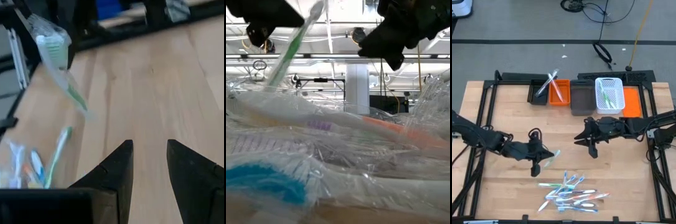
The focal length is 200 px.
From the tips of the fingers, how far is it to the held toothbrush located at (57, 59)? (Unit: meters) 0.108m.
